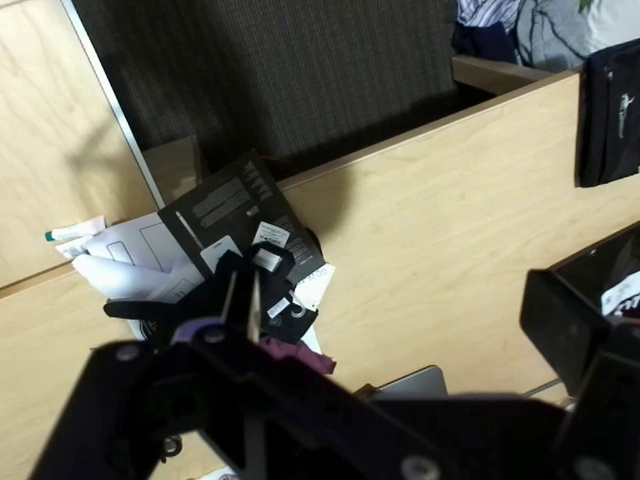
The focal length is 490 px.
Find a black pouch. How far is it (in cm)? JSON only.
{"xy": [621, 77], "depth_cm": 56.8}
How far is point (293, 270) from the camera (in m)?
0.57
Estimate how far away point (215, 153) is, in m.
1.32
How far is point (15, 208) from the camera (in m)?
0.57
